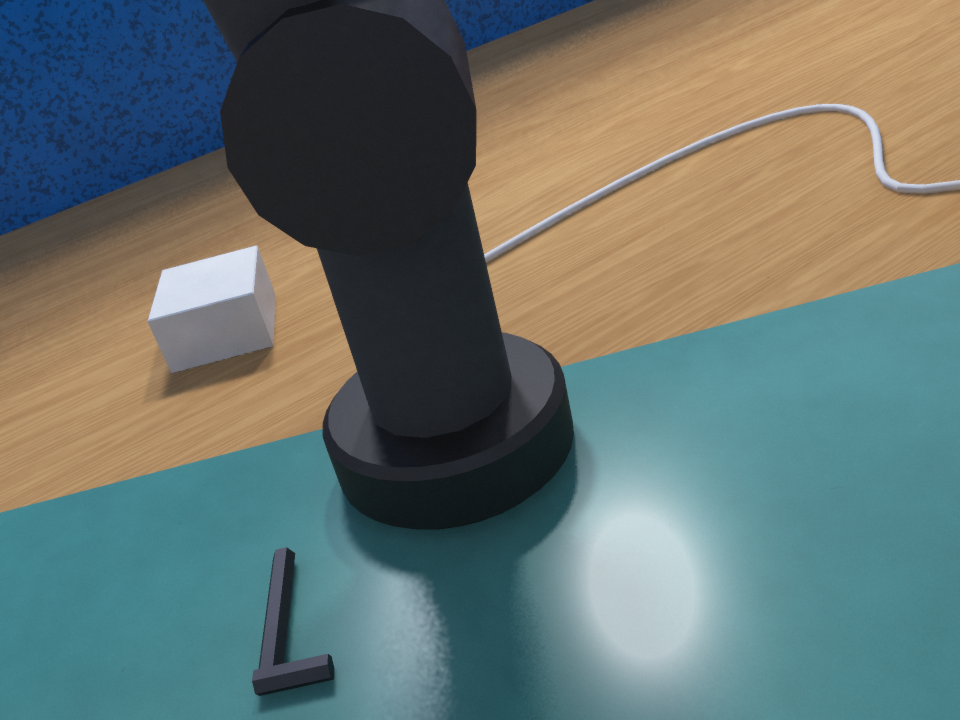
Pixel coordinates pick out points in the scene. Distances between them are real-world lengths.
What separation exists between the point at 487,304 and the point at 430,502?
0.282 feet

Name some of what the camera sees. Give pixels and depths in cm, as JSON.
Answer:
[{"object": "box", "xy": [213, 309], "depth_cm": 55.6}]

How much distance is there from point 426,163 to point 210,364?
298mm

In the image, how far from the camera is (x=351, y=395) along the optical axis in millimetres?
442

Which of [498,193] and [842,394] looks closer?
[842,394]

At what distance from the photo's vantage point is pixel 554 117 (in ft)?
2.705

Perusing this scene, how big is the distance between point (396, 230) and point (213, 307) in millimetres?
255

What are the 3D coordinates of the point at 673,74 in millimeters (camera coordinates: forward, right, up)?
(856, 177, 261)

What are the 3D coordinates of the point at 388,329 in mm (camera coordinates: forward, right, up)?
(374, -36, 12)

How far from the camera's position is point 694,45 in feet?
3.011

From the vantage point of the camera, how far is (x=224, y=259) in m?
0.606

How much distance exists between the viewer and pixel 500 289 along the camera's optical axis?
1.893 ft

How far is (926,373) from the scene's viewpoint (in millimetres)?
424

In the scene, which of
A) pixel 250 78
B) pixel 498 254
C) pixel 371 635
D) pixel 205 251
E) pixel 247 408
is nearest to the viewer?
pixel 250 78

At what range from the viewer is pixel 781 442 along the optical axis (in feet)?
1.329

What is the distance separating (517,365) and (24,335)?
0.413 metres

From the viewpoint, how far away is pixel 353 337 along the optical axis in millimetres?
389

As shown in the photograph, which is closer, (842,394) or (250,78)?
(250,78)
